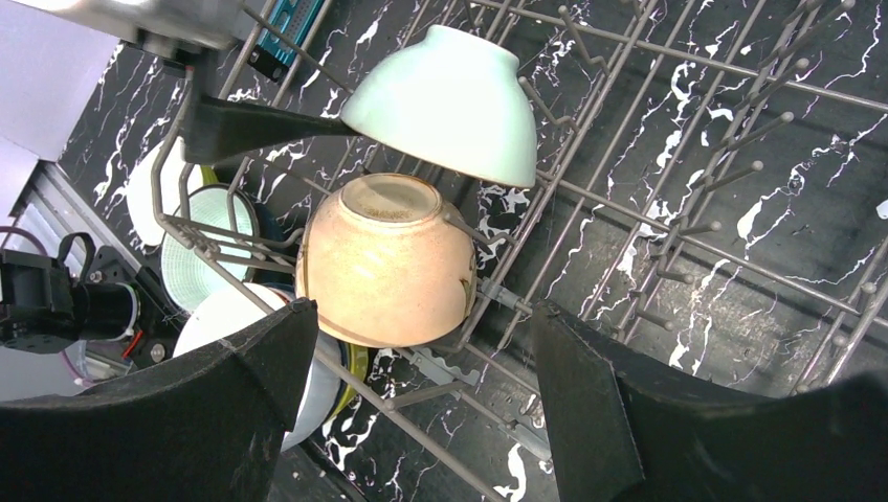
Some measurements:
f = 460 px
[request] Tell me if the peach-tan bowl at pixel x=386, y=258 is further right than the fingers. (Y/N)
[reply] N.
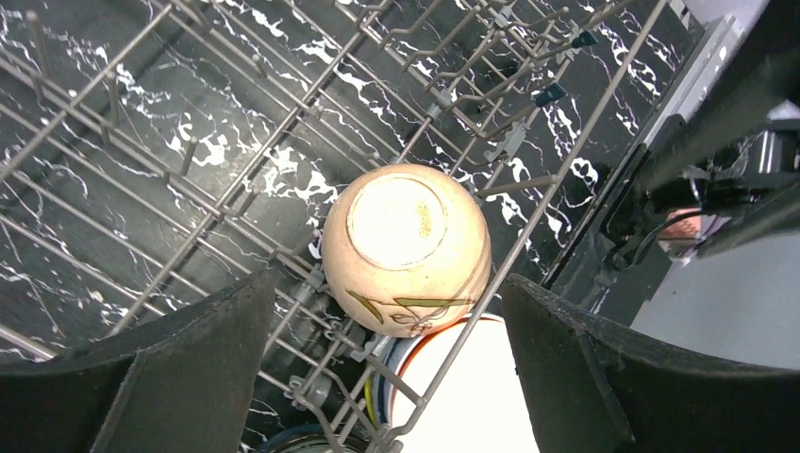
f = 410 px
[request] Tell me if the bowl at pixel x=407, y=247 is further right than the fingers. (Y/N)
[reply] Y.
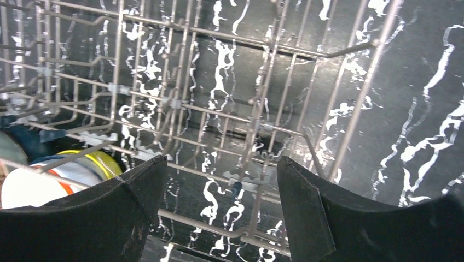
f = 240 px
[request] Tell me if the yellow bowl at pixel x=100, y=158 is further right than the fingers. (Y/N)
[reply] N.
